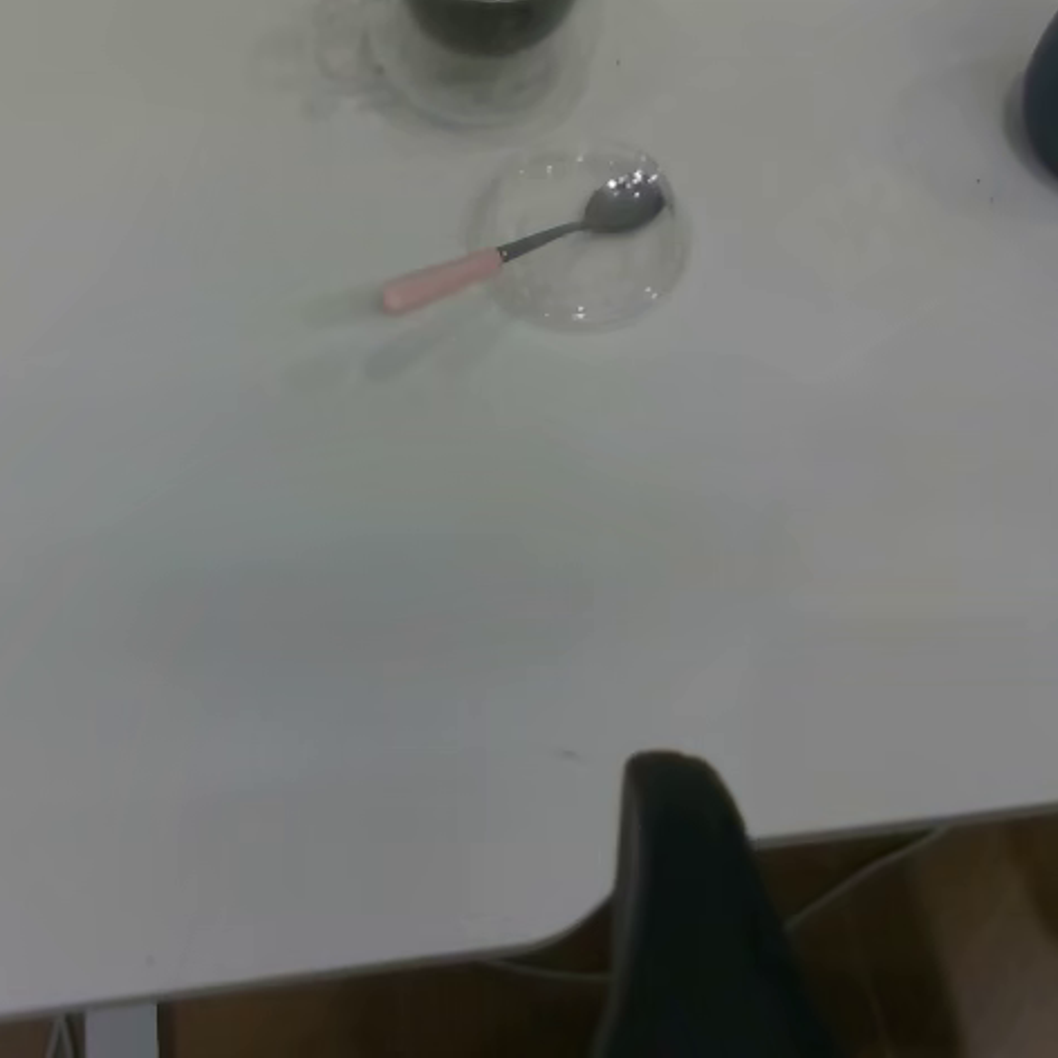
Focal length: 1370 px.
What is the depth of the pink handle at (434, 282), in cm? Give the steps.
Physical size ≈ 5.3 cm
Edge pixels: (382, 303), (500, 256)
Size in pixels = √((500 − 382)² + (303 − 256)²) = 127 px
Depth = focal length × physical size ÷ size in pixels = 1370 × 5.3 ÷ 127 = 57.2 cm
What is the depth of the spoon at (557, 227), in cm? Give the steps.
Physical size ≈ 12.5 cm
Edge pixels: (384, 290), (663, 190)
Size in pixels = √((663 − 384)² + (290 − 190)²) = 296 px
Depth = focal length × physical size ÷ size in pixels = 1370 × 12.5 ÷ 296 = 57.9 cm
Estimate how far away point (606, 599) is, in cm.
50.0
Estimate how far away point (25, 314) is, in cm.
55.4
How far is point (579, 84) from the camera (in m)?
0.602
